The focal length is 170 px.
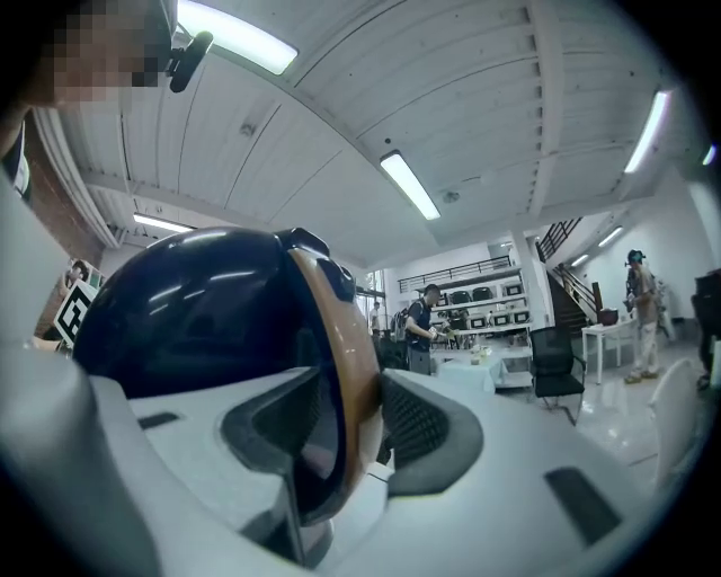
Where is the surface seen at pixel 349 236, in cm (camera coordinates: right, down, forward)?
(-5.1, -89.9, 296.0)

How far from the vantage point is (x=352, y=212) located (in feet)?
7.666

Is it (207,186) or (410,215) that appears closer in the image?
(207,186)

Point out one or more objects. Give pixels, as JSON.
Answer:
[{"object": "rice cooker lid", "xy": [203, 316]}]

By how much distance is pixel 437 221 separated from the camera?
2.565m

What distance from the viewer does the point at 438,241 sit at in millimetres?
3125

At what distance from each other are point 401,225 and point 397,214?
0.318 m

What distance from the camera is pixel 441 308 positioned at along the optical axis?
2.616 m

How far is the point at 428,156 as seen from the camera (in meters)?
1.437

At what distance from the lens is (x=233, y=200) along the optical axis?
72.65 inches

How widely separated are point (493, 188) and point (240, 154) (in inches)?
120.94

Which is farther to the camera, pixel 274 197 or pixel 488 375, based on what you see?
pixel 274 197

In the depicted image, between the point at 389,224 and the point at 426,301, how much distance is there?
138.8cm

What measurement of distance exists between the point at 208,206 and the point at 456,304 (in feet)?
12.971

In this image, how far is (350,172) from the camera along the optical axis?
1671mm

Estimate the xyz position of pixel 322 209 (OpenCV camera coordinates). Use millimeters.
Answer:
(-417, -1085, 2243)

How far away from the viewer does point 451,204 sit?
2.143 metres
